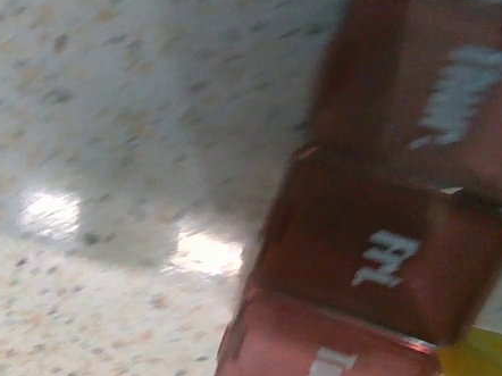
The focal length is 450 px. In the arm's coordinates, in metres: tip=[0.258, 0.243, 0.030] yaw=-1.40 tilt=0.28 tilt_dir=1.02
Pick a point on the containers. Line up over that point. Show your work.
Containers: pixel (390, 258)
Going straight down, the gripper lands at: (215, 298)
Error right in the image ≈ 0.035 m
Error up in the image ≈ 0.025 m
Image right, in the arm's axes = (cos(yaw), sin(yaw)) = (cos(-1.40), sin(-1.40)) = (0.170, -0.985)
Image up, in the arm's axes = (-sin(yaw), cos(yaw)) = (0.985, 0.170)
Move = error right × image right + error up × image up = 0.035 × (0.170, -0.985) + 0.025 × (0.985, 0.170) = (0.031, -0.030) m
Goal = tip + move = (0.258, 0.243) + (0.031, -0.030) = (0.289, 0.213) m
Distance to move = √(0.031² + (-0.030)²) = 0.043 m
Lined up to begin with (within 0.02 m)? 0.043 ≥ 0.02, so no
